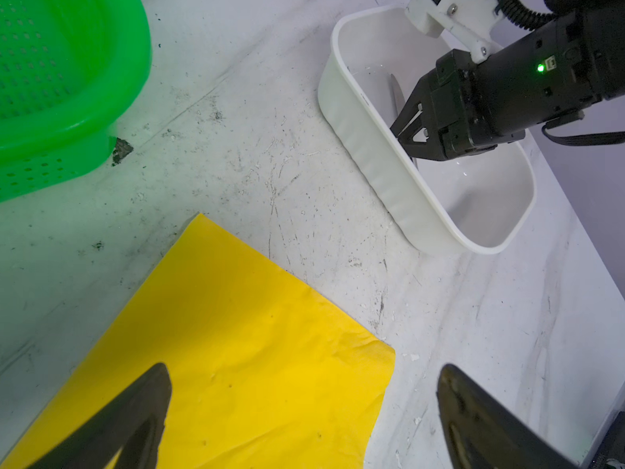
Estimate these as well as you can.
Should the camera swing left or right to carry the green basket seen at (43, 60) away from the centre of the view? right
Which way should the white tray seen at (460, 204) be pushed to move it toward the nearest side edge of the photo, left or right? right
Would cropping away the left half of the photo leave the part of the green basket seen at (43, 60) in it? no
